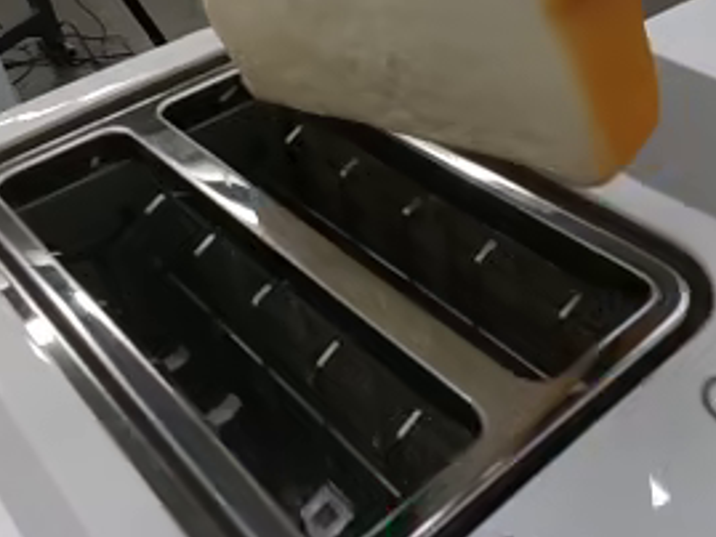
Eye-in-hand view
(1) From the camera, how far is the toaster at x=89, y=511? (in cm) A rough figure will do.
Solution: 13cm
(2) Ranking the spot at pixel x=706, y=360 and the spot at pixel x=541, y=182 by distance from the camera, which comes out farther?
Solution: The spot at pixel x=541, y=182
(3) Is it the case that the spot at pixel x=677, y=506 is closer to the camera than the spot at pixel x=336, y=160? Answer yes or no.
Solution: Yes
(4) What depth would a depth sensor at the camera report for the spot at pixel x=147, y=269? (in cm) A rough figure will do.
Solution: 23cm
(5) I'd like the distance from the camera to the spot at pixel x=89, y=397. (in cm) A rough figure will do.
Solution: 15cm
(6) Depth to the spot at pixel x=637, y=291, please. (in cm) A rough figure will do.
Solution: 16cm
